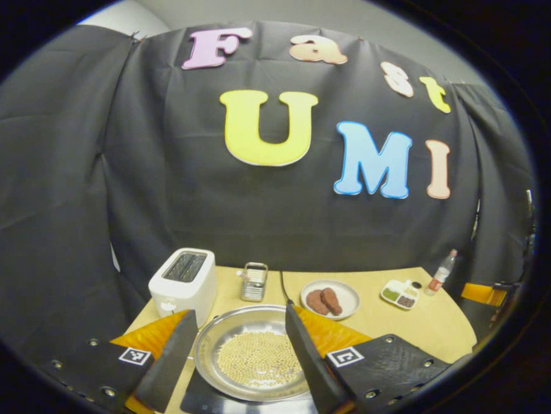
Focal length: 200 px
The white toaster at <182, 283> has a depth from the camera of 16.5 in.
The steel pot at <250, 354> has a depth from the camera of 13.3 in.
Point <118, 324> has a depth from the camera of 21.5 in.
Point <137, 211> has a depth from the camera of 26.3 in.
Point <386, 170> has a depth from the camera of 28.3 in.
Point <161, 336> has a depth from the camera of 3.1 in.
